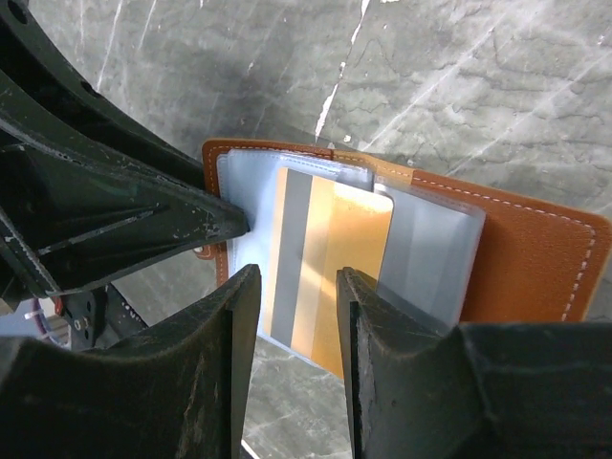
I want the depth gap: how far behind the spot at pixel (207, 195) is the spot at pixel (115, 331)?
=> about 0.164 metres
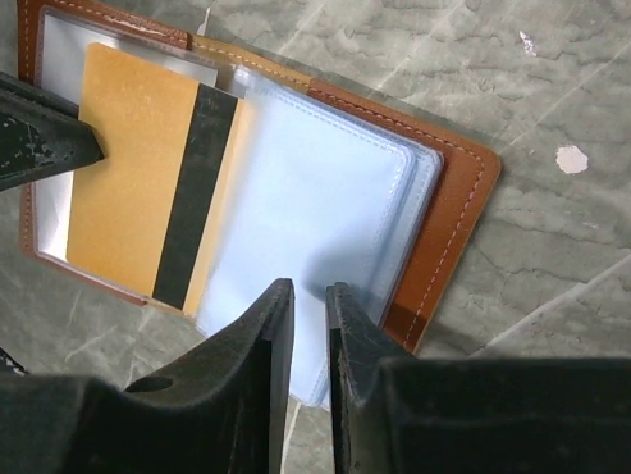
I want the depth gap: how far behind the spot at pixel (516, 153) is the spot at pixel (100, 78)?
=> about 0.031 metres
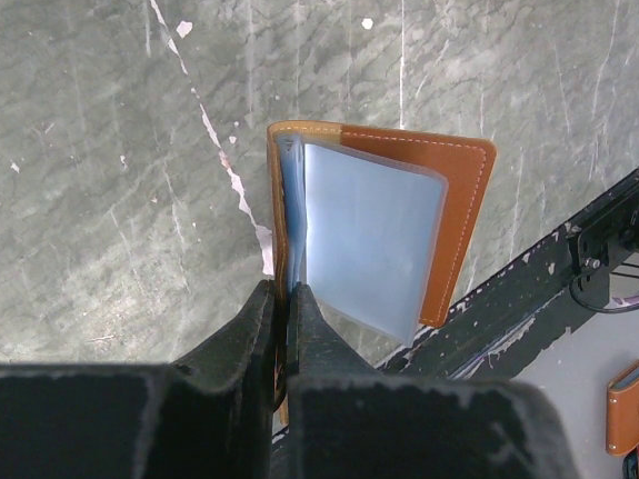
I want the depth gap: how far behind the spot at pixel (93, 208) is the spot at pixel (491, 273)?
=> about 0.159 metres
